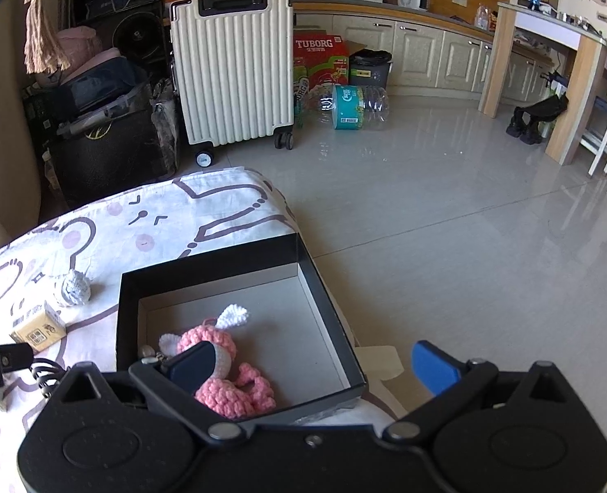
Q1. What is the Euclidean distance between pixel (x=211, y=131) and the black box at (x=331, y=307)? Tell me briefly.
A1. Estimated: 800 millimetres.

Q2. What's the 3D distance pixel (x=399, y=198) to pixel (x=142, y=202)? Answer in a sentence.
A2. The distance is about 620 millimetres.

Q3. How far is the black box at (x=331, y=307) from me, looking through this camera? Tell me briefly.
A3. Roughly 259 millimetres.

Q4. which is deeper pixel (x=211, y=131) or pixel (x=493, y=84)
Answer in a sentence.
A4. I think pixel (x=493, y=84).

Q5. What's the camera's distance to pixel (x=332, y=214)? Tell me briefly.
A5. About 735 millimetres.

